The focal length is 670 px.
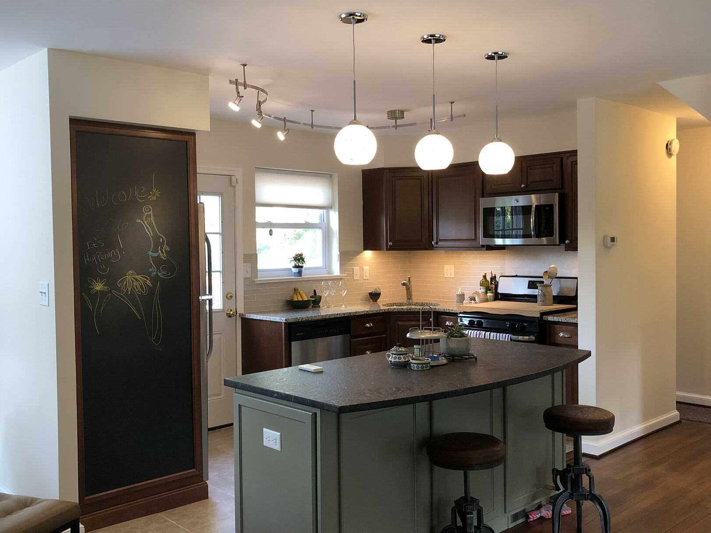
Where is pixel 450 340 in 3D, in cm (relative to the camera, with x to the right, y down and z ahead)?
(50, 39, 351)

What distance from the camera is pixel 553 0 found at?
111 inches

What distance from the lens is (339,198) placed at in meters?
6.30

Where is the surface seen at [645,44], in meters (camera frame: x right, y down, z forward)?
(1.51, -1.16, 3.45)

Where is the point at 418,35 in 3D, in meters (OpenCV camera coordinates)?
(0.31, -1.13, 3.27)

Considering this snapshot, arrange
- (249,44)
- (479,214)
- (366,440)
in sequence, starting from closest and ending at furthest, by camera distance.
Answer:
1. (366,440)
2. (249,44)
3. (479,214)

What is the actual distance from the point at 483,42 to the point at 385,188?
294cm

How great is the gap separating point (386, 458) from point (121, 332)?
5.75 ft

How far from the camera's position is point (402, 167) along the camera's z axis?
248 inches

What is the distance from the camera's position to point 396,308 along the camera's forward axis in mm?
5912

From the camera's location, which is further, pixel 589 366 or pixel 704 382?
pixel 704 382

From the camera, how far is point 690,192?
624cm

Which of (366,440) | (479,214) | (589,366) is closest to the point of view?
(366,440)

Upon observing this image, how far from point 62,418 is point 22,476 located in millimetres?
662

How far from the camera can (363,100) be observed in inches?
189

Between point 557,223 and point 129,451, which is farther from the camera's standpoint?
point 557,223

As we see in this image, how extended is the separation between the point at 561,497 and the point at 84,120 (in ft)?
10.4

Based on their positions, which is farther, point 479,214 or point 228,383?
point 479,214

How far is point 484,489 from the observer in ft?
10.9

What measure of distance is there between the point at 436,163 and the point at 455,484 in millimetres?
1522

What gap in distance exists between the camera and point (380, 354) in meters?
3.75

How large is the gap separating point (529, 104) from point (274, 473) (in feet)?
11.2

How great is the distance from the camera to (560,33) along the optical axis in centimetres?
327
